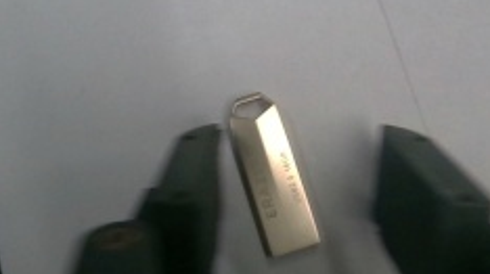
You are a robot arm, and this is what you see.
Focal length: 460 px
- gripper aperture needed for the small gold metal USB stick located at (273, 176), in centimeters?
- 1.3 centimeters
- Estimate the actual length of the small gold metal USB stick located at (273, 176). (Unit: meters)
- 0.039 meters
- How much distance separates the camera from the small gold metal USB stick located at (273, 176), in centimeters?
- 10.9 centimeters
